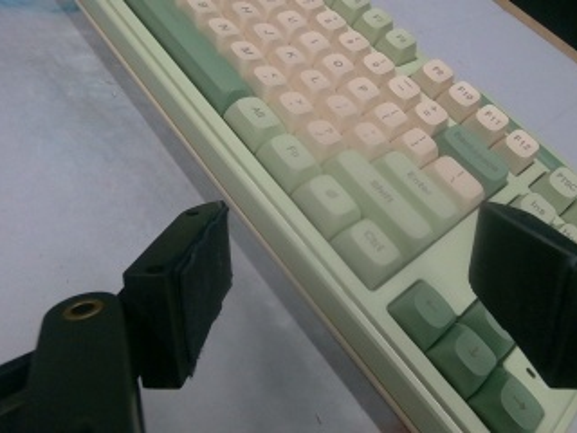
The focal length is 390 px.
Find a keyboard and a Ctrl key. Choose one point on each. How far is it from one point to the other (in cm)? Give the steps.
Keyboard: pixel (356, 148), depth ≈ 16.7 cm
Ctrl key: pixel (370, 253), depth ≈ 13.6 cm
Gap across the image ≈ 4.2 cm
Depth gap = 16.7 − 13.6 = 3.1 cm
Total distance = √(gap across the image² + depth gap²) = √(4.2² + 3.1²) = 5.2 cm
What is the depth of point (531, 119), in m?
0.284
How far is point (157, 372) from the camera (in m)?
0.070
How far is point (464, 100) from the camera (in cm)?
19.6
